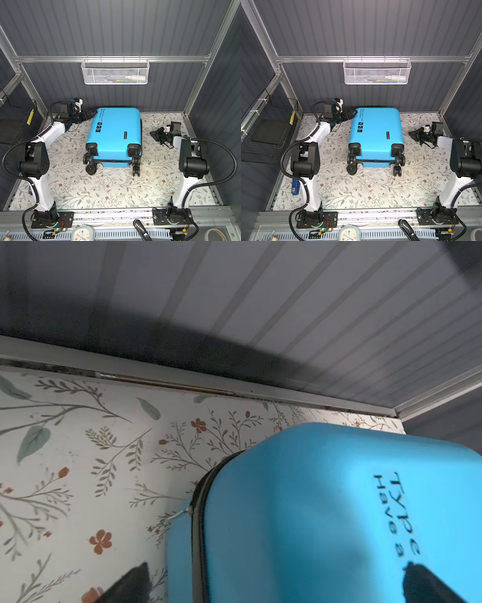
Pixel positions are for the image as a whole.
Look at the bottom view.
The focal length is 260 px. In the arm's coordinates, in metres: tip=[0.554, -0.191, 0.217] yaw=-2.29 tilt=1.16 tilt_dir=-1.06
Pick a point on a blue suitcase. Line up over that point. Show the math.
Blue suitcase: pixel (306, 540)
Spot straight below the gripper: (134, 601)
Offset right in the picture ≈ 0.026 m
Offset up in the picture ≈ 0.017 m
Picture right, in the arm's axes = (cos(yaw), sin(yaw)) = (cos(-2.29), sin(-2.29)) = (-0.659, -0.752)
Picture up, in the arm's axes = (-sin(yaw), cos(yaw)) = (0.752, -0.659)
Move = offset right · picture right + offset up · picture up = 0.026 · (-0.659, -0.752) + 0.017 · (0.752, -0.659) = (-0.004, -0.031) m
Target = tip + move = (0.554, -0.191) + (-0.004, -0.031) = (0.550, -0.222) m
Length of the move = √((-0.004)² + (-0.031)²) = 0.031 m
Lined up to begin with (within 0.02 m)? 0.031 ≥ 0.02, so no
